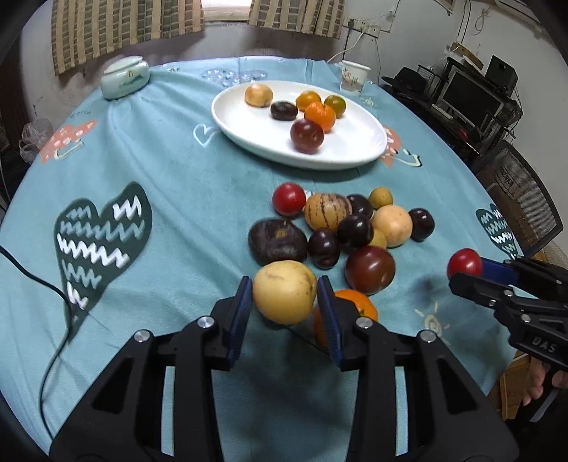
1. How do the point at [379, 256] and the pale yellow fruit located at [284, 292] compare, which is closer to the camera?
The pale yellow fruit located at [284, 292] sits closer.
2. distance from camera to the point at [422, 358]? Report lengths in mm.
Estimated at 53 mm.
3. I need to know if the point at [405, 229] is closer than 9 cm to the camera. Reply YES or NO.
NO
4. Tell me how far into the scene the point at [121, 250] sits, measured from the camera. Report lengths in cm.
The camera is 15.5 cm from the point at [121, 250].
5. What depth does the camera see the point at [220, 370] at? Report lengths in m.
0.065 m.
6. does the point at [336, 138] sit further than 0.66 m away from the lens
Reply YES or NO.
NO
